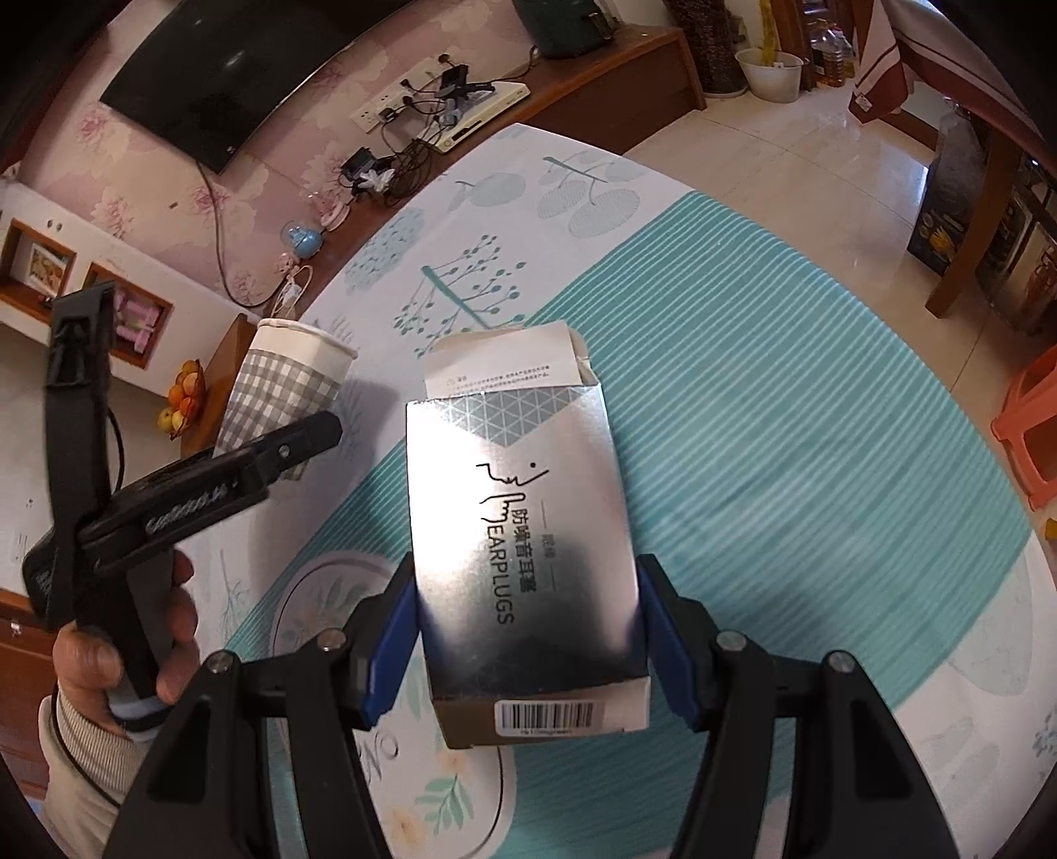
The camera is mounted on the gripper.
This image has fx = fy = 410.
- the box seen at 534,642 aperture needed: 59 mm
